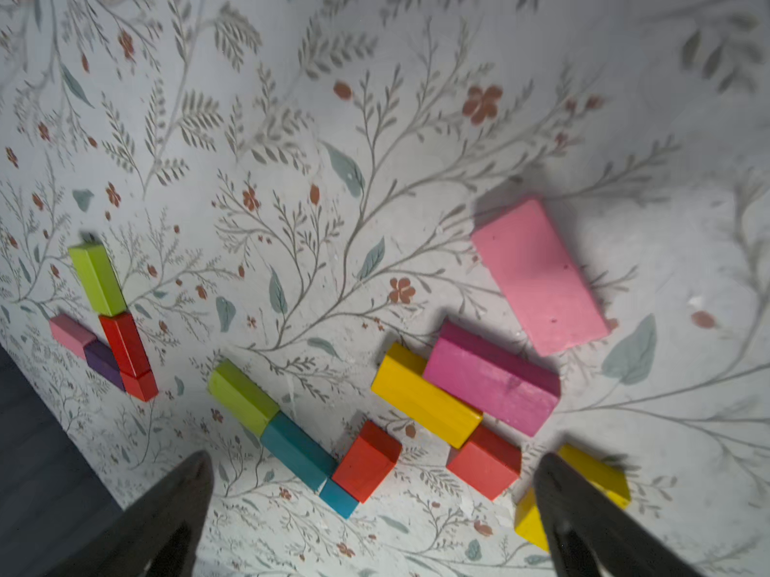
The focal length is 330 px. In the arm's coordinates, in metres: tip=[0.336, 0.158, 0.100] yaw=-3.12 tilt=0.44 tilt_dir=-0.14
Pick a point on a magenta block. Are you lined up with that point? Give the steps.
Magenta block: pixel (470, 368)
Spot straight below the gripper: (448, 331)
Error right in the picture ≈ 0.013 m
Error up in the picture ≈ -0.014 m
Picture right, in the arm's axes = (cos(yaw), sin(yaw)) = (cos(-3.12), sin(-3.12)) = (-1.000, -0.022)
Picture up, in the arm's axes = (-sin(yaw), cos(yaw)) = (0.022, -1.000)
Move = error right × picture right + error up × picture up = 0.013 × (-1.000, -0.022) + (-0.014) × (0.022, -1.000) = (-0.013, 0.014) m
Target = tip + move = (0.336, 0.158) + (-0.013, 0.014) = (0.323, 0.172) m
Distance to move = √((-0.013)² + 0.014²) = 0.019 m
Lined up (within 0.02 m)? 0.019 < 0.02, so yes
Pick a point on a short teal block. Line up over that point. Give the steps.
Short teal block: pixel (286, 440)
Spot straight below the gripper: (448, 331)
Error right in the picture ≈ -0.117 m
Error up in the picture ≈ -0.121 m
Picture right, in the arm's axes = (cos(yaw), sin(yaw)) = (cos(-3.12), sin(-3.12)) = (-1.000, -0.022)
Picture up, in the arm's axes = (-sin(yaw), cos(yaw)) = (0.022, -1.000)
Move = error right × picture right + error up × picture up = -0.117 × (-1.000, -0.022) + (-0.121) × (0.022, -1.000) = (0.114, 0.124) m
Target = tip + move = (0.336, 0.158) + (0.114, 0.124) = (0.450, 0.282) m
Distance to move = √(0.114² + 0.124²) = 0.168 m
Lined up before the move (within 0.02 m)? 0.168 ≥ 0.02, so no
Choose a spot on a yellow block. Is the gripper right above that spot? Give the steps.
Yellow block: pixel (399, 384)
Spot straight below the gripper: (448, 331)
Error right in the picture ≈ -0.025 m
Error up in the picture ≈ -0.036 m
Picture right, in the arm's axes = (cos(yaw), sin(yaw)) = (cos(-3.12), sin(-3.12)) = (-1.000, -0.022)
Picture up, in the arm's axes = (-sin(yaw), cos(yaw)) = (0.022, -1.000)
Move = error right × picture right + error up × picture up = -0.025 × (-1.000, -0.022) + (-0.036) × (0.022, -1.000) = (0.024, 0.037) m
Target = tip + move = (0.336, 0.158) + (0.024, 0.037) = (0.360, 0.195) m
Distance to move = √(0.024² + 0.037²) = 0.044 m
Lined up (within 0.02 m)? 0.044 ≥ 0.02, so no
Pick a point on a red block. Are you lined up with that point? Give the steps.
Red block: pixel (367, 464)
Spot straight below the gripper: (448, 331)
Error right in the picture ≈ -0.046 m
Error up in the picture ≈ -0.109 m
Picture right, in the arm's axes = (cos(yaw), sin(yaw)) = (cos(-3.12), sin(-3.12)) = (-1.000, -0.022)
Picture up, in the arm's axes = (-sin(yaw), cos(yaw)) = (0.022, -1.000)
Move = error right × picture right + error up × picture up = -0.046 × (-1.000, -0.022) + (-0.109) × (0.022, -1.000) = (0.044, 0.110) m
Target = tip + move = (0.336, 0.158) + (0.044, 0.110) = (0.380, 0.268) m
Distance to move = √(0.044² + 0.110²) = 0.118 m
Lined up (within 0.02 m)? 0.118 ≥ 0.02, so no
